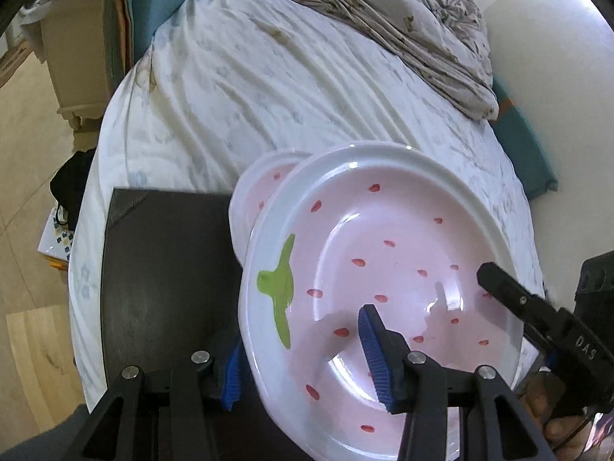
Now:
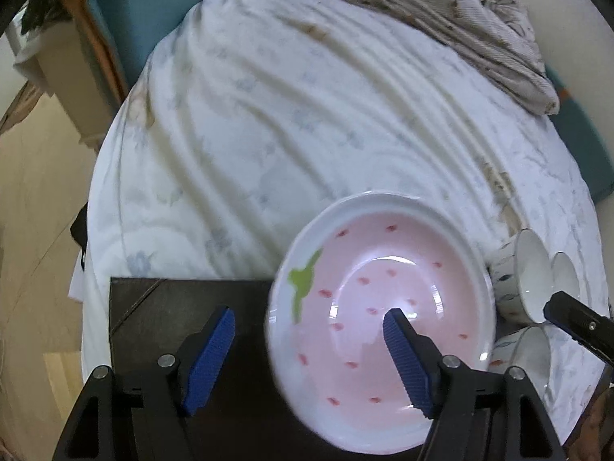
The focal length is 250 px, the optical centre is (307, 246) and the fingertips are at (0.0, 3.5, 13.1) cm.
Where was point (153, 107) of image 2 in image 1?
[156, 77]
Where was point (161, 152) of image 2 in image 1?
[159, 109]
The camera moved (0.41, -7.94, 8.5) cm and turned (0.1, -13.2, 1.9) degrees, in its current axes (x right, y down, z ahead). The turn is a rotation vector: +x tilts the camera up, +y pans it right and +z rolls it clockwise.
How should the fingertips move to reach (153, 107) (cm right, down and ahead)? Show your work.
In image 1: (156, 77)
Lens distortion: too large to triangulate
Depth: about 19.1 cm
Right of the camera: about -16.0 cm
Down from the camera: about -14.4 cm
From the fingertips = (right, down, depth) - fingertips = (-16.0, -14.4, 19.1) - (0.0, 3.5, 13.1) = (-16.0, -17.9, 6.0) cm
Is that point where the fingertips would close? no
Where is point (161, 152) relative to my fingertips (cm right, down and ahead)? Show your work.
In image 1: (159, 109)
Lens distortion: too large to triangulate
Depth: about 18.9 cm
Right of the camera: about -13.5 cm
Down from the camera: about -8.6 cm
From the fingertips = (right, down, depth) - fingertips = (-13.5, -8.6, 18.9) - (0.0, 3.5, 13.1) = (-13.5, -12.1, 5.8) cm
Is that point where the fingertips would close? no
